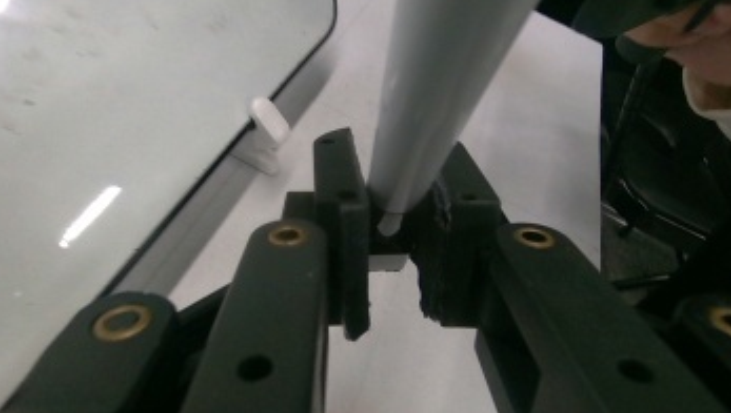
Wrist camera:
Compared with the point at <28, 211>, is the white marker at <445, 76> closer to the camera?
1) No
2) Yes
2)
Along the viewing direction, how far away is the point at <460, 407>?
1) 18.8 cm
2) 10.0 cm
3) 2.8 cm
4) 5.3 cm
1)
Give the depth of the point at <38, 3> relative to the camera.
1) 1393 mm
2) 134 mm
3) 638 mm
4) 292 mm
2)
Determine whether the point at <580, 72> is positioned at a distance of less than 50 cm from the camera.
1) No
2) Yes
2)
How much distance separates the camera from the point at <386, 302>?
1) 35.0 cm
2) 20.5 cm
2)
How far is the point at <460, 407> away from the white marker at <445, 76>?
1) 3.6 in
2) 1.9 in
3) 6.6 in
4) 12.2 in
3)
